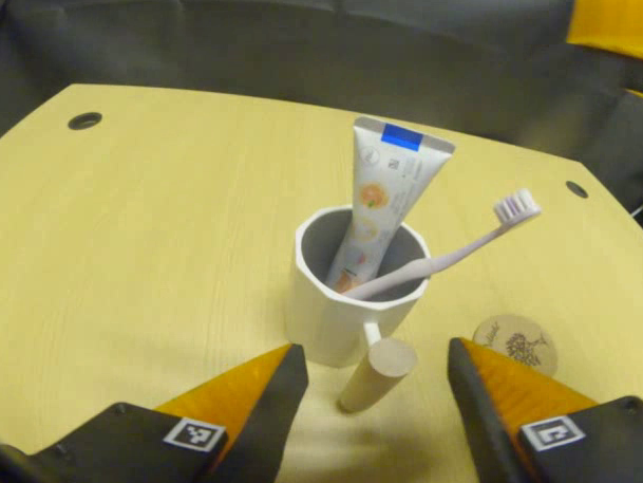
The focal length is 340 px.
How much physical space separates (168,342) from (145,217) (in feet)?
0.49

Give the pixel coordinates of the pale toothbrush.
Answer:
[459,251]

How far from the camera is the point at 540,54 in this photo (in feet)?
1.45

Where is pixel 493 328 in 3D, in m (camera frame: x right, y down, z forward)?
(0.158, 0.099, 0.283)

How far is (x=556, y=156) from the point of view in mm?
624

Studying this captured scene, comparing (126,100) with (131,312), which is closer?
(131,312)

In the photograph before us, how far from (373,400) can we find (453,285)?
182 mm

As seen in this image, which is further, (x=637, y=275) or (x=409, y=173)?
(x=637, y=275)

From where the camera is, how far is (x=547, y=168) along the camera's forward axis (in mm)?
566

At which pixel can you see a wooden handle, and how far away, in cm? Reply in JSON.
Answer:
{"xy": [375, 373], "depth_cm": 15.0}

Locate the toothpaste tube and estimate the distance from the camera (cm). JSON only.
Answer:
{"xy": [384, 194], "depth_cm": 17.1}

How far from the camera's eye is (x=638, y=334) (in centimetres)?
27.9

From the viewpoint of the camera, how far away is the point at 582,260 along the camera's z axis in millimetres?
373

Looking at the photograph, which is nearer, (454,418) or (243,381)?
(243,381)

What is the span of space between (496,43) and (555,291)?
0.49m

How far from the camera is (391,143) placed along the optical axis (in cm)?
15.6

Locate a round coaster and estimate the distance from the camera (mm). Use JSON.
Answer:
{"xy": [515, 339], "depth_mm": 274}

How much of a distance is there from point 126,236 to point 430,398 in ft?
1.01

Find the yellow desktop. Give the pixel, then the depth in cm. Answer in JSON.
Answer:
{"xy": [126, 231], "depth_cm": 29.1}

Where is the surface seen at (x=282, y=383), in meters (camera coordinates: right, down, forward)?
(-0.018, 0.065, 0.126)

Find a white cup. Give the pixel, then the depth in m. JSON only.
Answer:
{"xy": [336, 317], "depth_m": 0.185}

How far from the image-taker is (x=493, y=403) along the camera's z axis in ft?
0.30

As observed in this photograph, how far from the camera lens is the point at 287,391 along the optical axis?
127 mm
